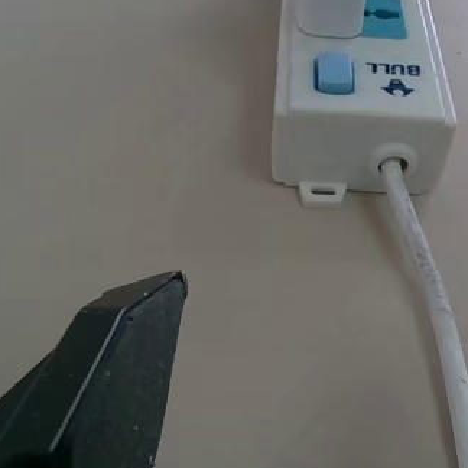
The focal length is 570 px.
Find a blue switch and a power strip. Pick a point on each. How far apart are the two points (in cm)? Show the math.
Blue switch: at (335, 80), depth ≈ 17.3 cm
Power strip: at (364, 101), depth ≈ 17.3 cm
Gap across the image ≈ 1.1 cm
Depth gap = 17.3 - 17.3 = 0.0 cm
Straight-line distance = √(gap across the image² + depth gap²) = √(1.1² + 0.0²) = 1.1 cm
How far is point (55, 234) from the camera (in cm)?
17.6
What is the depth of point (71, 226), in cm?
17.8
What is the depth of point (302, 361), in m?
0.156
